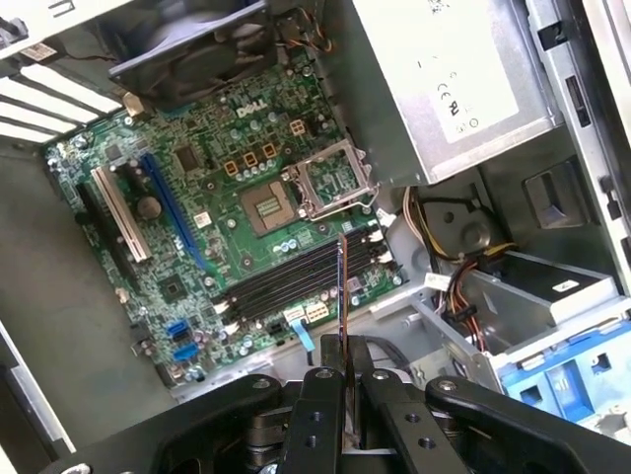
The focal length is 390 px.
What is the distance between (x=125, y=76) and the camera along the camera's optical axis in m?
0.20

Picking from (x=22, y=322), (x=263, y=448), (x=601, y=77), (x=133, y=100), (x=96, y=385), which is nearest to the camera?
(x=263, y=448)

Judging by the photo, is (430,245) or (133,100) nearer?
(133,100)

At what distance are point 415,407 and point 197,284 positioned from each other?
0.956 ft

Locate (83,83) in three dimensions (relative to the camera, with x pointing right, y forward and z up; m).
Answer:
(-0.160, 0.264, 0.108)

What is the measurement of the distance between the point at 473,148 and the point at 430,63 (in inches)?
2.00

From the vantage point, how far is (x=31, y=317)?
0.831 feet

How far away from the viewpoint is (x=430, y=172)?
0.21 meters

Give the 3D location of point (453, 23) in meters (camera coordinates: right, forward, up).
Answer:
(0.072, 0.204, 0.115)

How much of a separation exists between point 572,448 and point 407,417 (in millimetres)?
33

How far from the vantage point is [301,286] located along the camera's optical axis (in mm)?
355

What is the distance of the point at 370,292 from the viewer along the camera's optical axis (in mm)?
365

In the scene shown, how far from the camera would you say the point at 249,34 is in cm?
22.5

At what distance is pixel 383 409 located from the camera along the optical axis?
96mm

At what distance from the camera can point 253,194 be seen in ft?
1.14

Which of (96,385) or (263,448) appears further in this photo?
(96,385)

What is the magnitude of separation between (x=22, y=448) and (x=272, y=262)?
213 mm
